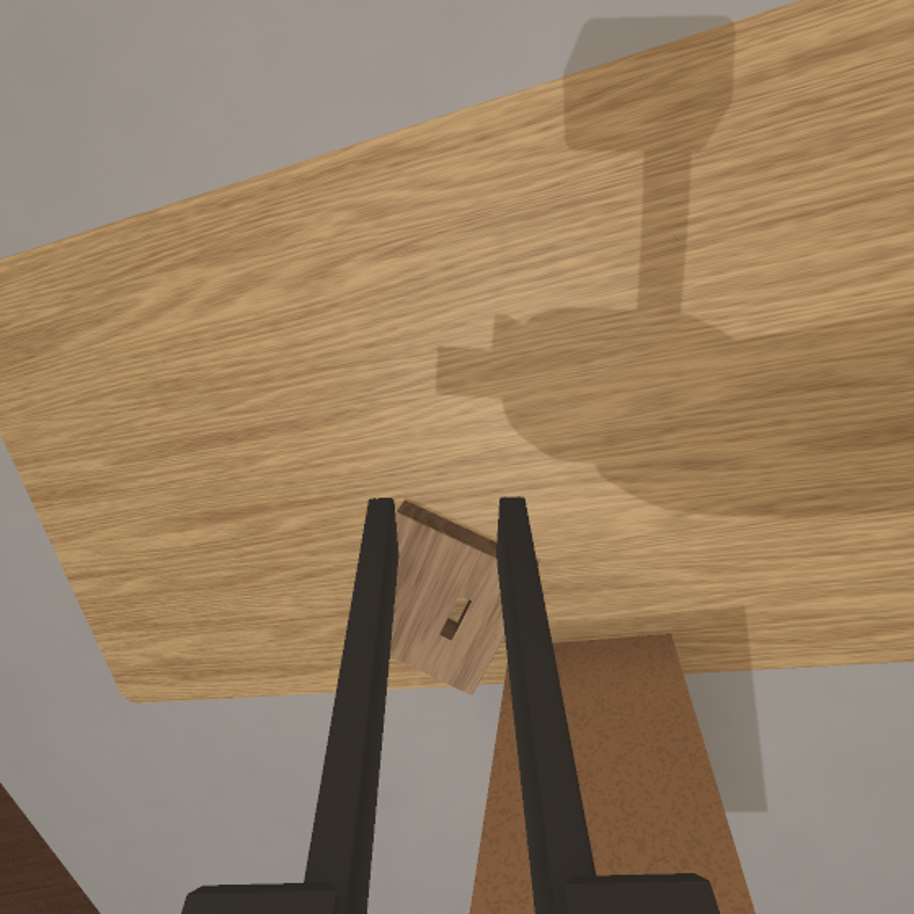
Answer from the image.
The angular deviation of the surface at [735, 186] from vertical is 90°.
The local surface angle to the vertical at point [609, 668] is 0°.
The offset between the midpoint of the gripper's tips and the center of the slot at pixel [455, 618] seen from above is 118 mm.
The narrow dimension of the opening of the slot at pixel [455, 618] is 7 mm.
